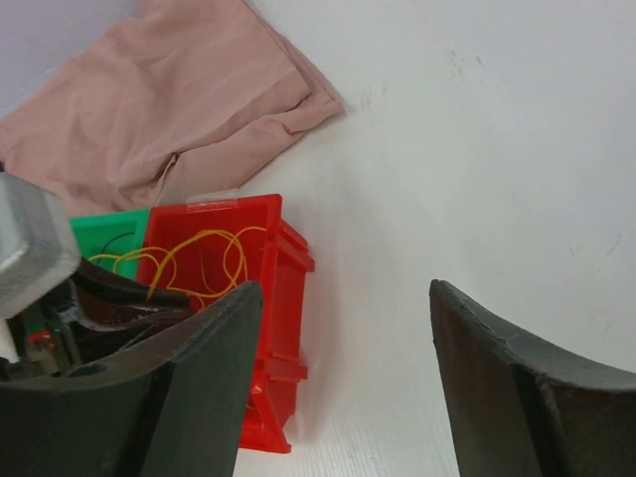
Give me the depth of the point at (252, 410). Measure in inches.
12.0 in
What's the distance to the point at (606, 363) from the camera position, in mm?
268 mm
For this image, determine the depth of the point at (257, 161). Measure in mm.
424 mm
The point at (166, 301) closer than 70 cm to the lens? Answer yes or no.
yes
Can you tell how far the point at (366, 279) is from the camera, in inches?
13.9 in
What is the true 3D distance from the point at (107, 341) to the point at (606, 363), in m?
0.302 m
